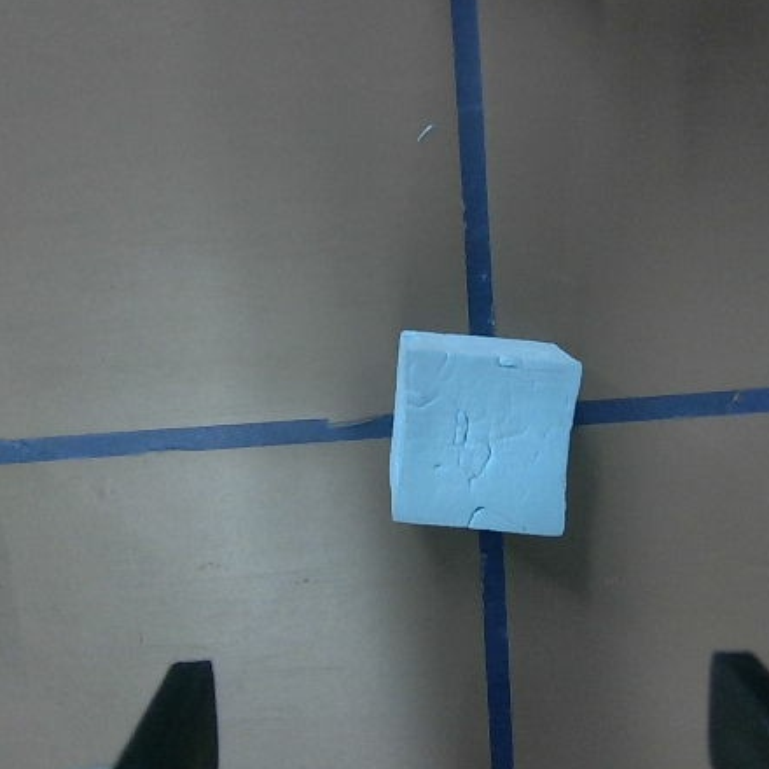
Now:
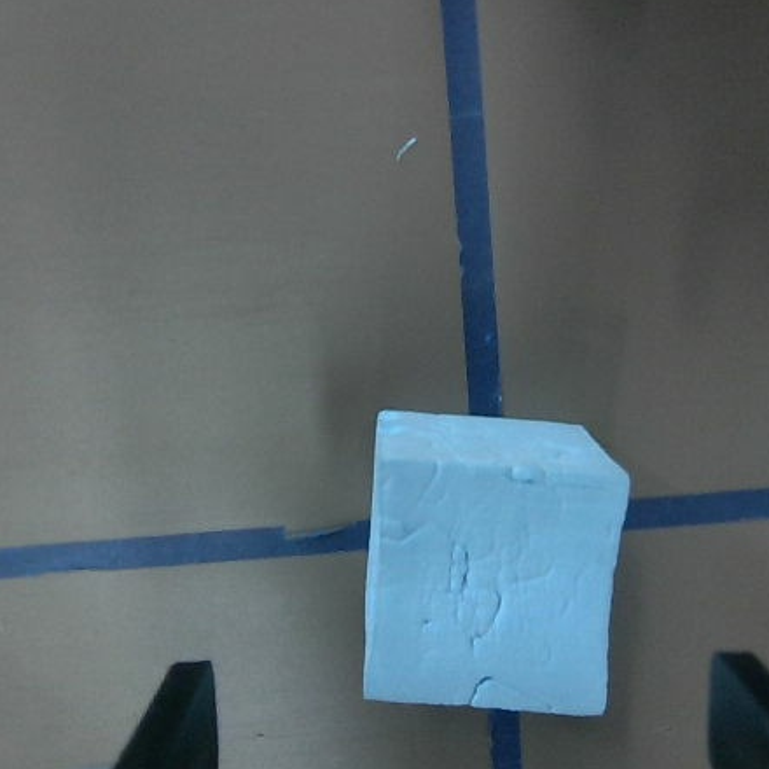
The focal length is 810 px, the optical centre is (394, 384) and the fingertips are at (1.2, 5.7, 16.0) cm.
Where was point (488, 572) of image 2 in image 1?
[482, 430]
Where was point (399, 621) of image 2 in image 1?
[418, 465]
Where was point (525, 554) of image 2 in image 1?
[508, 418]
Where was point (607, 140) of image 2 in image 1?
[573, 126]
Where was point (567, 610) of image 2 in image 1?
[537, 459]
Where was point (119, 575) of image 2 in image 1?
[202, 454]
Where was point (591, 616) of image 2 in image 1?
[554, 463]
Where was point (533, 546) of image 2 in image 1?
[514, 412]
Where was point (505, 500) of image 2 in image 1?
[495, 380]
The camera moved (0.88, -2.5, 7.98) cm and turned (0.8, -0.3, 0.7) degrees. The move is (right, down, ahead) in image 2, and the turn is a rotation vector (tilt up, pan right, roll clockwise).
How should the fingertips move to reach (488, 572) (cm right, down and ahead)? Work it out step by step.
In image 1: (482, 430)
Lens distortion: small
Corrected for the turn = (482, 430) rotated by (-0.8, 0.3, -0.7) degrees = (487, 440)
Shift in y = 440 - 572 = -132 px
Pixels from centre = 440 - 384 = 56 px
Depth = (focal length × move down - pixels from centre × move ahead) / shift = (810 × (-2.5) - 56 × 7.98) / (-132) = (-2025 - 446.88) / (-132) = -2471.88 / (-132) = 18.7 cm
Right of the camera = (x - centre x) × depth / focal length = (488 - 394) × 18.7 / 810 = 2.2 cm
Down from the camera = (y - centre y) × depth / focal length = (572 - 384) × 18.7 / 810 = 4.3 cm
From the fingertips = (right, down, depth) - fingertips = (2.2, 4.3, 18.7) - (1.2, 5.7, 16.0) = (1.0, -1.4, 2.7) cm
Would the fingertips close on that exact spot? no
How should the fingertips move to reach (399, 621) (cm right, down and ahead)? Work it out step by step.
In image 1: (418, 465)
Lens distortion: small
Corrected for the turn = (418, 465) rotated by (-0.8, 0.3, -0.7) degrees = (423, 476)
Shift in y = 476 - 621 = -145 px
Pixels from centre = 476 - 384 = 92 px
Depth = (focal length × move down - pixels from centre × move ahead) / shift = (810 × (-2.5) - 92 × 7.98) / (-145) = (-2025 - 734.16) / (-145) = -2759.16 / (-145) = 19.0 cm
Right of the camera = (x - centre x) × depth / focal length = (399 - 394) × 19.0 / 810 = 0.1 cm
Down from the camera = (y - centre y) × depth / focal length = (621 - 384) × 19.0 / 810 = 5.6 cm
From the fingertips = (right, down, depth) - fingertips = (0.1, 5.6, 19.0) - (1.2, 5.7, 16.0) = (-1.1, -0.1, 3.0) cm
Would the fingertips close on that exact spot? no
